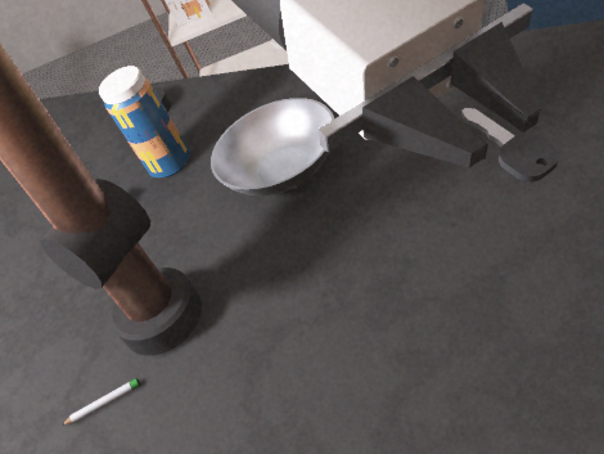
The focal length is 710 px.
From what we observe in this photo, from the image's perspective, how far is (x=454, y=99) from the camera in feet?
2.654

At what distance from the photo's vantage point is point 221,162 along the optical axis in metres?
0.823

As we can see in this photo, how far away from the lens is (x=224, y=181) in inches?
30.57

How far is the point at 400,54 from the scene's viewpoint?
299 millimetres

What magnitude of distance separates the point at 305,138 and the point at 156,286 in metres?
0.271

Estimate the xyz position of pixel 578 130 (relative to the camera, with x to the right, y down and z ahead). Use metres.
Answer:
(0.264, -0.093, 0.716)

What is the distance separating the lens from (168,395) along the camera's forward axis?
2.162ft

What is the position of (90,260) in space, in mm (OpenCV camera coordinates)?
(-180, 29, 593)

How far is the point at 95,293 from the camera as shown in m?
0.790

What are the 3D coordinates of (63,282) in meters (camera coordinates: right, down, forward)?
(-0.282, 0.066, 0.823)

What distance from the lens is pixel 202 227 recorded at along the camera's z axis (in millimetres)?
806

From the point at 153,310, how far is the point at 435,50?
1.460 feet

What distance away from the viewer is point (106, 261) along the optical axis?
0.605 metres

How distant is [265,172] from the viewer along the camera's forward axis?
32.56 inches
